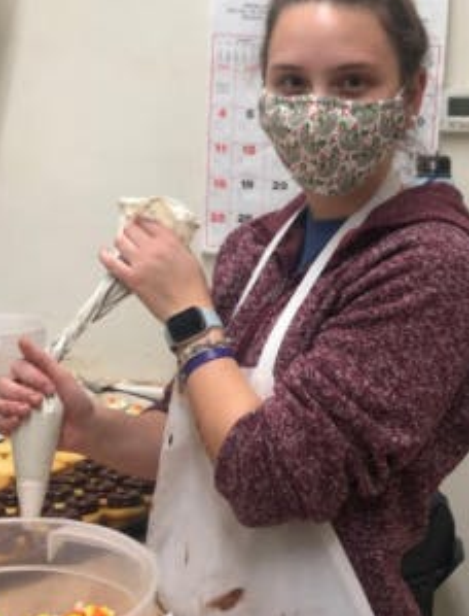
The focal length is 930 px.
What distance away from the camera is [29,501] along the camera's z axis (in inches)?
40.4

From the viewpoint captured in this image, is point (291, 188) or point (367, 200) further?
point (291, 188)

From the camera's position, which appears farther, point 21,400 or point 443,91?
point 443,91

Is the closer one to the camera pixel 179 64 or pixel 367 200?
pixel 367 200

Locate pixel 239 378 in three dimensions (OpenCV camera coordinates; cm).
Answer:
(1, 7, 91)

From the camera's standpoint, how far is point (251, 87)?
200cm

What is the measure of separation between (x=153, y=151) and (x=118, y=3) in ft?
1.01

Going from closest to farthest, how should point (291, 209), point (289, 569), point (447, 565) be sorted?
1. point (289, 569)
2. point (291, 209)
3. point (447, 565)

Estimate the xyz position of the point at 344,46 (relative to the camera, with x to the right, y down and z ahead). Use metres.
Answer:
(0.12, -0.27, 0.99)

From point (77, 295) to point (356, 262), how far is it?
120 cm

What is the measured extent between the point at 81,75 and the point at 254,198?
45 cm

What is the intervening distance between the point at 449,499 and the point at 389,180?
4.06 feet

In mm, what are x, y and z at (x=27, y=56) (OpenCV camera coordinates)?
(-431, -523, 1989)

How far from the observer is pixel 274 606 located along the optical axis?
954 mm

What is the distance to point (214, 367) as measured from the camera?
917mm

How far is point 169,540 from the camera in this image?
1.03m

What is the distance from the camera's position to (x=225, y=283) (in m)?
1.18

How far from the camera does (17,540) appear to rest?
87 centimetres

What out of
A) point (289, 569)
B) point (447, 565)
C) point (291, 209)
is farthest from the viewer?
point (447, 565)

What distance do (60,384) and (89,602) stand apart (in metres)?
0.29

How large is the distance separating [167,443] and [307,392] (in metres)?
0.26

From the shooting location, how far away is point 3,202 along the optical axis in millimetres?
2027

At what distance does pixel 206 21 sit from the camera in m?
1.99
